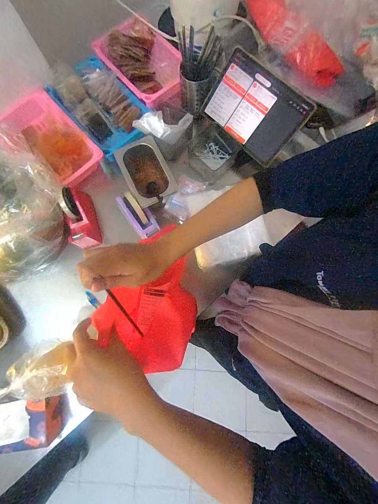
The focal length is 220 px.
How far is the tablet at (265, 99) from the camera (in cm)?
55.5
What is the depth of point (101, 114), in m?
0.594
